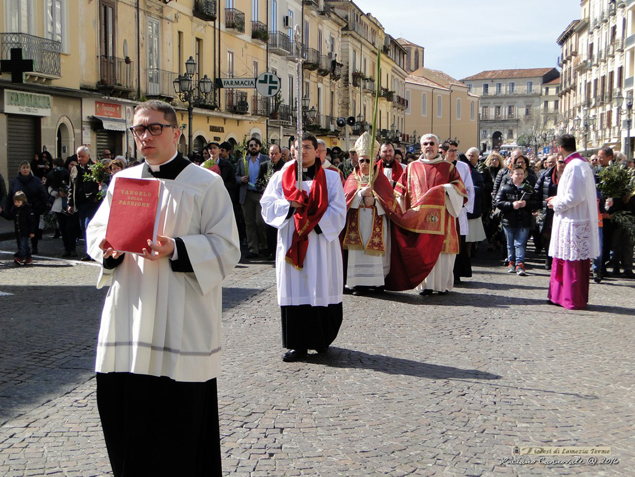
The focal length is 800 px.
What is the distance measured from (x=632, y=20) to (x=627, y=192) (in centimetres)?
4435

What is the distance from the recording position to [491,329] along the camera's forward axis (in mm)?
8093

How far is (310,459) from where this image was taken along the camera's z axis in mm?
4355

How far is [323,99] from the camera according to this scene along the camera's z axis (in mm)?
50656

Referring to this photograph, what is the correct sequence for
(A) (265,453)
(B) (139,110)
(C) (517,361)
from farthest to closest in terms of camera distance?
(C) (517,361)
(A) (265,453)
(B) (139,110)

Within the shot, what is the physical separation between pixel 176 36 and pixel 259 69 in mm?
8853

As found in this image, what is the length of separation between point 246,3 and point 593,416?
3295cm

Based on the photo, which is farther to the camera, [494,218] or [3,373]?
[494,218]

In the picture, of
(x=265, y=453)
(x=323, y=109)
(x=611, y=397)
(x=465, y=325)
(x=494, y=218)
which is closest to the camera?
(x=265, y=453)

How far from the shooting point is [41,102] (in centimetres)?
2161

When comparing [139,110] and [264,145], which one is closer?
[139,110]

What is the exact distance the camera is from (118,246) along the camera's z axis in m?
3.39

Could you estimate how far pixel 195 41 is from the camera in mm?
30627

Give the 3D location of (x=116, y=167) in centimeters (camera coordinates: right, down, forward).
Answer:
(-310, -109, 1237)

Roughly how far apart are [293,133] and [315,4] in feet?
27.5

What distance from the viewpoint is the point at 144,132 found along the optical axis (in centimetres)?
355

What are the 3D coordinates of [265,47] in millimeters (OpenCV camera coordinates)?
(-2479, -9075, 38095)

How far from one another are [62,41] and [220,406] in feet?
63.8

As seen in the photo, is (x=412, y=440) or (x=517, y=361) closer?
(x=412, y=440)

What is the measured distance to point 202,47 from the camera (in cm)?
3133

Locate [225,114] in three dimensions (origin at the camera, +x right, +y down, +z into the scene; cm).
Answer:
(-379, -507, 3285)

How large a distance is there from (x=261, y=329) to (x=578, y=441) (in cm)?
383

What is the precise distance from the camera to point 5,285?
33.9 ft
